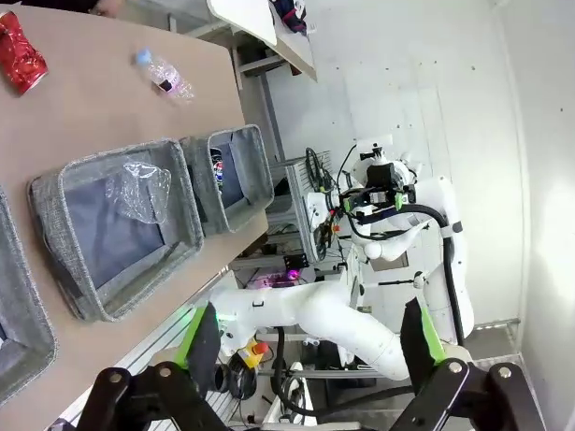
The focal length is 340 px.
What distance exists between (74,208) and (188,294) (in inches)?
12.57

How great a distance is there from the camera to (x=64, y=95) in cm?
43.2

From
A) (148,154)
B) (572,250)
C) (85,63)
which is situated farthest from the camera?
(572,250)

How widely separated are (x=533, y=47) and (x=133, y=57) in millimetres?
3136

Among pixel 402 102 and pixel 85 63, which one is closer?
pixel 85 63

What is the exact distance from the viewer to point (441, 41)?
304.5cm

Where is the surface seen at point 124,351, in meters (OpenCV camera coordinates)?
(-0.274, 0.225, 0.492)

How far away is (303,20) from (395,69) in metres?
1.423

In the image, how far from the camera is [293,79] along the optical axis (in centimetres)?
360.7

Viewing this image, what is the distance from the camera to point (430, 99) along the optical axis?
3229 mm

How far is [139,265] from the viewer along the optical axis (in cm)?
55.6

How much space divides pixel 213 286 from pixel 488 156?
3.296 metres

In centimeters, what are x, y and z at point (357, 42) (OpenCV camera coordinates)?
(75.6, -189.0, 332.1)

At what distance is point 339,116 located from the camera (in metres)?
3.547

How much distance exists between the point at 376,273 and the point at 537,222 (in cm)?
178.9

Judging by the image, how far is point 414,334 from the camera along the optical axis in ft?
0.398

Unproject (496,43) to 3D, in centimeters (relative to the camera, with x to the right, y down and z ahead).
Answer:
(224.6, -187.8, 283.2)

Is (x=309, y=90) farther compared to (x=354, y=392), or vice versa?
(x=309, y=90)

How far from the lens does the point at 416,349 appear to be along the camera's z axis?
0.115 m

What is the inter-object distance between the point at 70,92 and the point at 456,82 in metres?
3.616

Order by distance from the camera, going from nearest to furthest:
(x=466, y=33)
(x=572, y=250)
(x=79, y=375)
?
(x=79, y=375) → (x=572, y=250) → (x=466, y=33)

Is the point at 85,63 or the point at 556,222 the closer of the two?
the point at 85,63

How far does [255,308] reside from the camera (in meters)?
0.907
